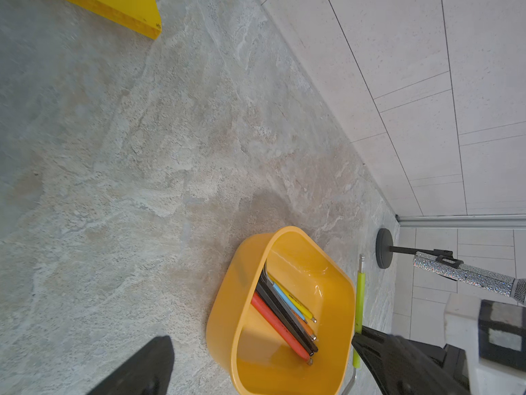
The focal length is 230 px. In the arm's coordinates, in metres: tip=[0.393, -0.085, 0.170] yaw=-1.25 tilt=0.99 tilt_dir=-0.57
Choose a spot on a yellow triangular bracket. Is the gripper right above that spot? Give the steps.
Yellow triangular bracket: at (135, 14)
Spot straight below the gripper: (140, 287)
Gap right in the picture ≈ -0.019 m
Gap up in the picture ≈ 0.209 m
Picture right, in the arm's axes = (cos(yaw), sin(yaw)) = (cos(-1.25), sin(-1.25)) = (0.315, -0.949)
Picture up, in the arm's axes = (-sin(yaw), cos(yaw)) = (0.949, 0.315)
Move = gap right × picture right + gap up × picture up = -0.019 × (0.315, -0.949) + 0.209 × (0.949, 0.315) = (0.192, 0.084) m
Goal = tip + move = (0.393, -0.085) + (0.192, 0.084) = (0.585, -0.001) m
Length of the move = √(0.192² + 0.084²) = 0.210 m
Lined up (within 0.02 m)? 0.210 ≥ 0.02, so no
